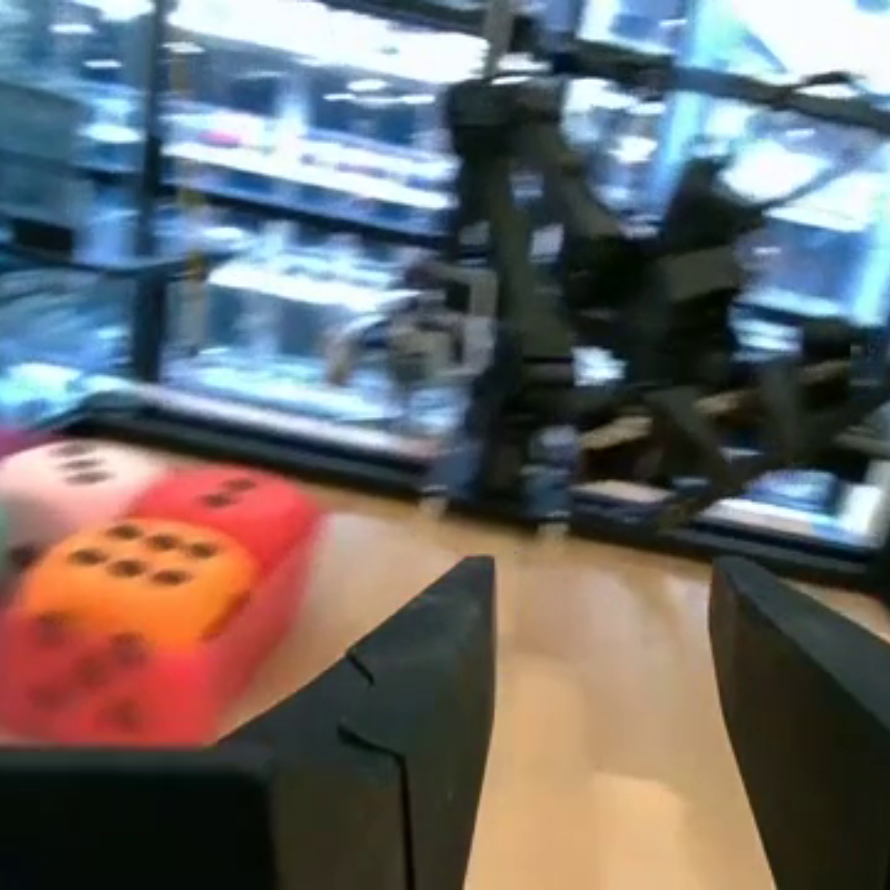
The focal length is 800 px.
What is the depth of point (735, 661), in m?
0.094
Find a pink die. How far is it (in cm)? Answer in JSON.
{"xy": [65, 485], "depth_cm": 42.5}
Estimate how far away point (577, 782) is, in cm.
41.1
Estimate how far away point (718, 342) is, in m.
0.490
